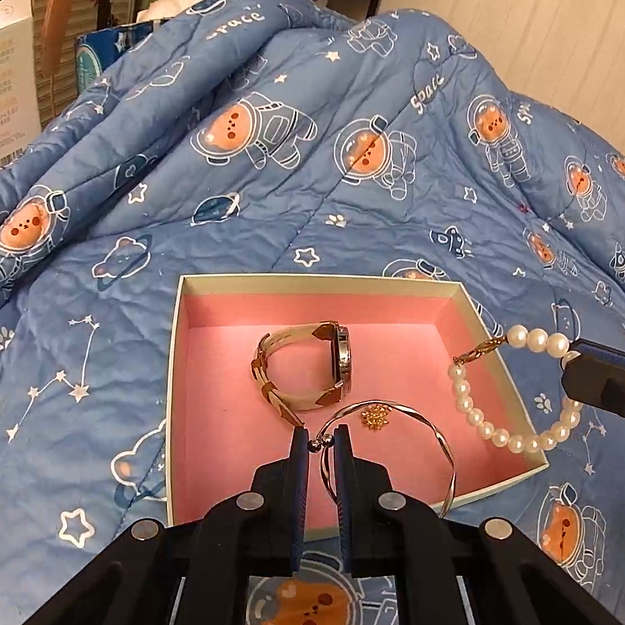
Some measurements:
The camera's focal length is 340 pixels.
[request] Distance of the watch from the lens? I need it in mm. Just the number.
[reply] 223
[request] Would the watch go between two walls 41 mm apart? Answer yes or no.
[reply] no
[request] how far away is the box @ (406,327) from the camera in this shot
I need it in mm. Just the number.
[reply] 274
